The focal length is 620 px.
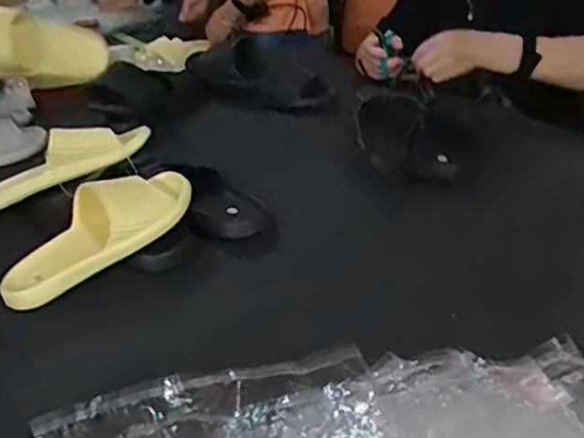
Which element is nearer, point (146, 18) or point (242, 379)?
point (242, 379)

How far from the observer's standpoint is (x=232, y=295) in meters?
0.846

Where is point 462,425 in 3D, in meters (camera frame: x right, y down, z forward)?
(0.133, 0.161, 0.483)

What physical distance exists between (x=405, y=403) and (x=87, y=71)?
0.869 metres

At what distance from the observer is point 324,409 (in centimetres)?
50.8

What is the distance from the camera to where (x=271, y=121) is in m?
1.248

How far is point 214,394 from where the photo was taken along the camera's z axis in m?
0.515

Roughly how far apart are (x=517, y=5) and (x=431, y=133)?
482mm

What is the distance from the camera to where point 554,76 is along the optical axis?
1024mm

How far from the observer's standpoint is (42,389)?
66.4 centimetres

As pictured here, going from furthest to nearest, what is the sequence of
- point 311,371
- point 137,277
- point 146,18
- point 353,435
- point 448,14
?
point 146,18 → point 448,14 → point 137,277 → point 311,371 → point 353,435

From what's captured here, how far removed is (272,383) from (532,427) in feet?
0.687

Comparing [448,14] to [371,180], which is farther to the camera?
[448,14]

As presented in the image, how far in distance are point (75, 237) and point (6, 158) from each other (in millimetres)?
363

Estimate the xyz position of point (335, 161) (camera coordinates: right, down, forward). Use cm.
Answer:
(7.1, -9.4, 100.9)

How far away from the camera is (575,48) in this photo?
3.325 feet

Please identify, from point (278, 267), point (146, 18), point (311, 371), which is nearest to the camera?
point (311, 371)

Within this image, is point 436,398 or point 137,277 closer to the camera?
point 436,398

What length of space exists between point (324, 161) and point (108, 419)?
61.5 cm

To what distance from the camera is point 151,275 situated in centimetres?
74.6

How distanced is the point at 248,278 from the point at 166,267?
0.132m

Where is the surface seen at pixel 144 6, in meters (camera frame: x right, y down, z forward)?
(-0.515, -0.743, 2.163)

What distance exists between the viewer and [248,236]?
0.809 metres
